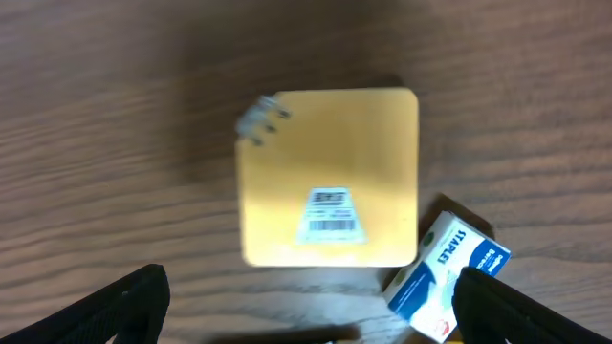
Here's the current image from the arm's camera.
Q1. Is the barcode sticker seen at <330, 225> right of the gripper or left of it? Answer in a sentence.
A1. To line up with the barcode sticker seen at <330, 225>, the gripper must shift right.

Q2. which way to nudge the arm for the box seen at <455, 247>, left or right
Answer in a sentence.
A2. Relative to the end effector, the box seen at <455, 247> falls on the right.

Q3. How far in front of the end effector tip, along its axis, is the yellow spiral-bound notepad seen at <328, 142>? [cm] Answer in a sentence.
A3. For the fingertips to be even with the yellow spiral-bound notepad seen at <328, 142>, the arm must advance 5.7 cm.

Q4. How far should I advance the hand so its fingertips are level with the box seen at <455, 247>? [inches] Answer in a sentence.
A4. In the pointing direction, the distance still to close between the jaws and the box seen at <455, 247> is 1.4 in.

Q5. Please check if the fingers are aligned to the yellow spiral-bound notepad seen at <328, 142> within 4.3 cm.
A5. yes

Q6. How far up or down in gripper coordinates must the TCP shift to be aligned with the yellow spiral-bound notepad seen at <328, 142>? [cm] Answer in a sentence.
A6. The up/down move of the end effector in its own frame that lines it up with the yellow spiral-bound notepad seen at <328, 142> is 2.4 cm up.

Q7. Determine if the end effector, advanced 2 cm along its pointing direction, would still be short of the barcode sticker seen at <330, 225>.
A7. yes

